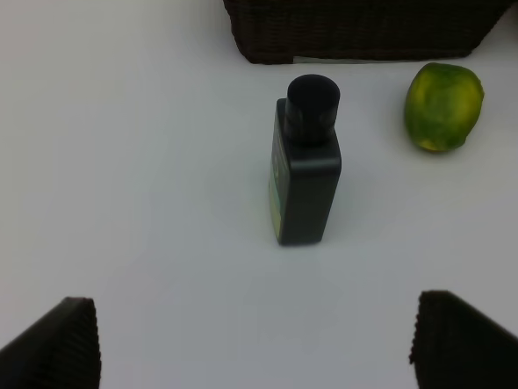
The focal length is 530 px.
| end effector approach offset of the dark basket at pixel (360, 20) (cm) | 39.6 |
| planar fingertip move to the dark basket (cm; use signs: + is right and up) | (10.5, 2.0) |
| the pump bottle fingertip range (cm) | 21.7 |
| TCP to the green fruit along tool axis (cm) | 32.0 |
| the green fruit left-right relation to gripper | right |
